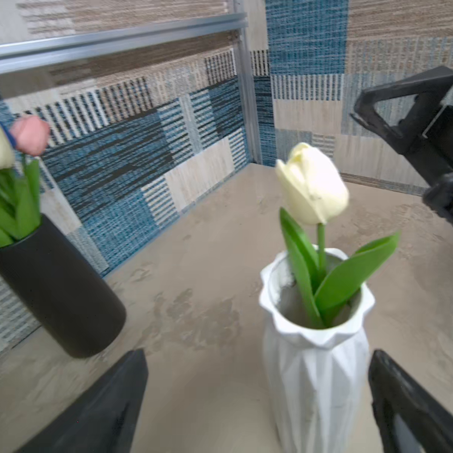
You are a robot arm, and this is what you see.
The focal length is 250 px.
Switching sharp focus from the pink tulip near (x=31, y=129) to the cream tulip near (x=315, y=191), should the focus distance move nearer or farther?
nearer
Between saying the cream tulip near (x=315, y=191) is on the photo's right and saying it is on the photo's left, which is the mistake, the second or the first?
the second
If you pan a magnifier downward starting at the photo's top edge, which of the black vase near (x=40, y=265) or the cream tulip near (x=315, y=191) does it pass over first?
the cream tulip
To get the cream tulip near (x=315, y=191) out of the picture by the shortest sideways route, do I slide it left or right?
right
To focus on the black vase near (x=40, y=265) instead of the cream tulip near (x=315, y=191), should a photographer set the lens nearer or farther?
farther
Suppose the image is cut in two down the middle and only the right piece is saved. Is the pink tulip near (x=31, y=129) in the saved piece?
no
